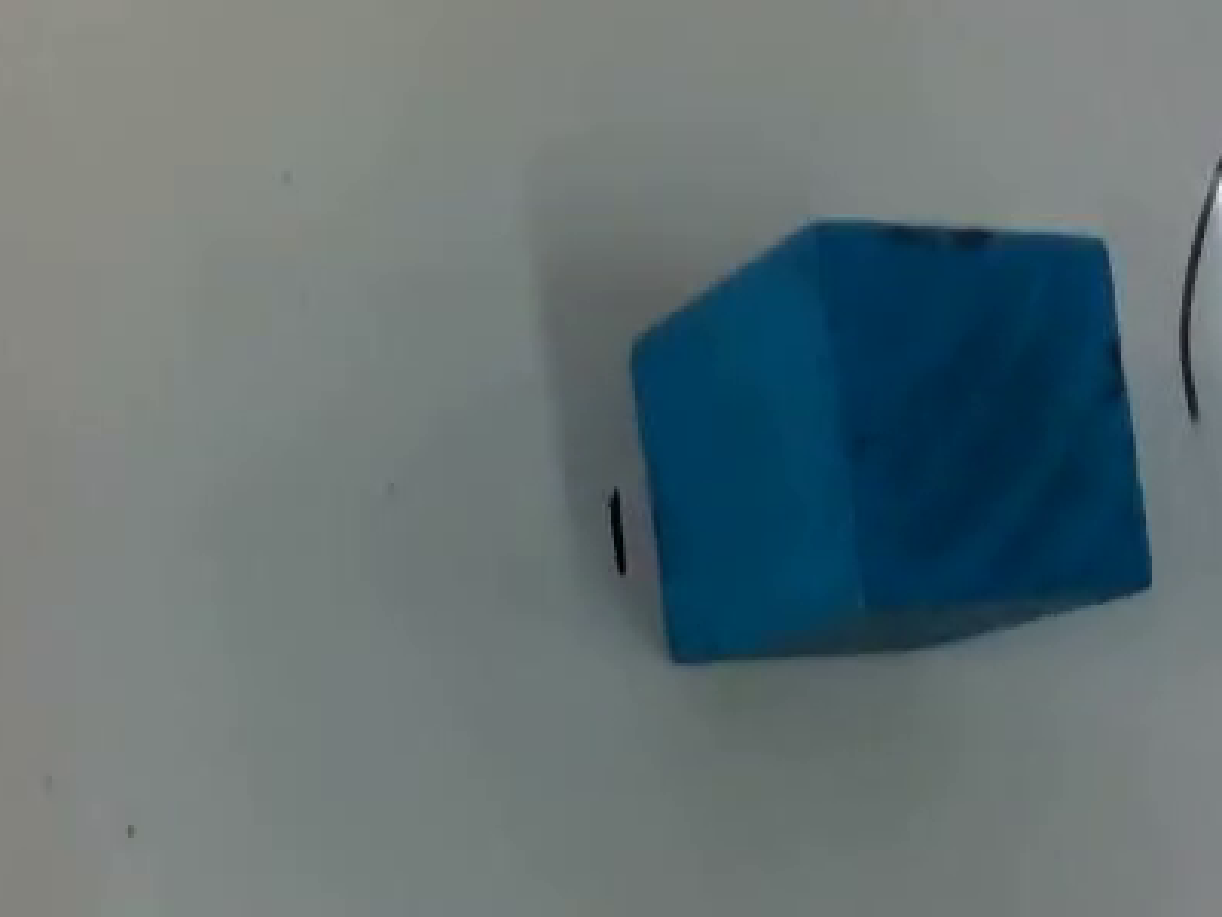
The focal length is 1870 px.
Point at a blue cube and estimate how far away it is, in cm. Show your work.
Pixel: (887, 435)
Endpoints: (647, 464), (1126, 401)
Apparent span = sqrt((1126 - 647)^2 + (464 - 401)^2) = 483 px
Real span: about 6.8 cm
Distance = focal length * real span / apparent span = 1870 * 6.8 / 483 = 26.3 cm
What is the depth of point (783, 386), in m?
0.25
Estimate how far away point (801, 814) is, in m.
0.29
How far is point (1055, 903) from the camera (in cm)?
30.7
